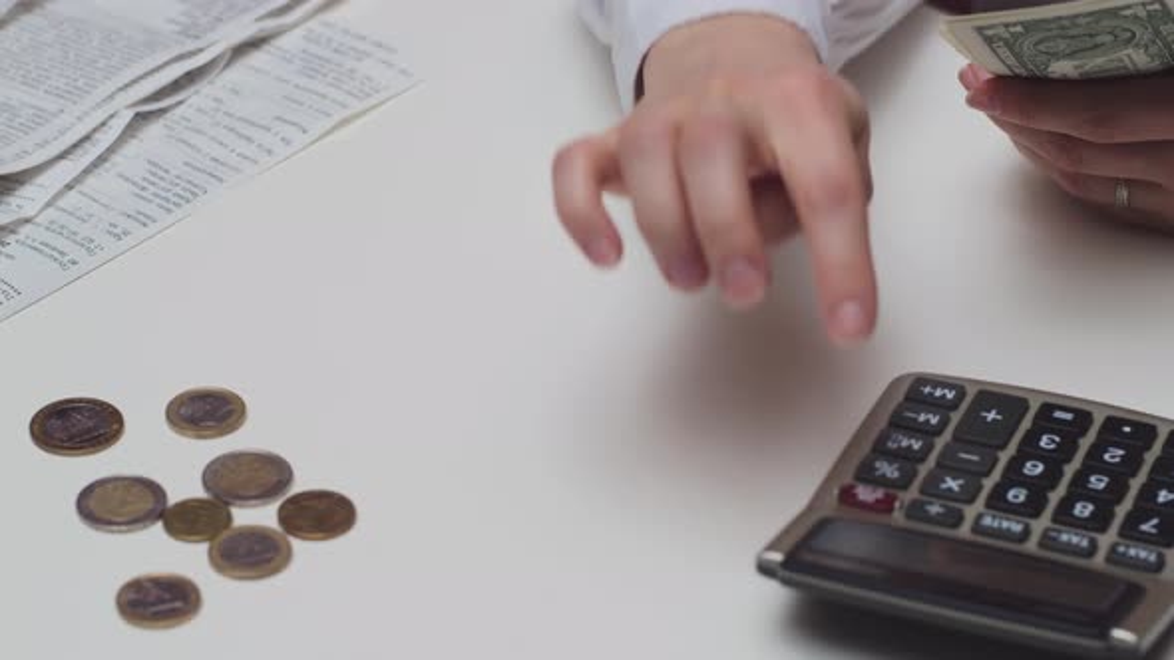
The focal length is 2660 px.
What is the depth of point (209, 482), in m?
0.721
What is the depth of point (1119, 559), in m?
0.662
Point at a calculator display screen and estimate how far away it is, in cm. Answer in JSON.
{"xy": [966, 575], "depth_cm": 65.4}
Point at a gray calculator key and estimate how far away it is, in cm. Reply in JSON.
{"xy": [991, 418], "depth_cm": 71.8}
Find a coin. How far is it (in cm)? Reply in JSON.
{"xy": [76, 426], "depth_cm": 74.3}
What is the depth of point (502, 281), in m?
0.822
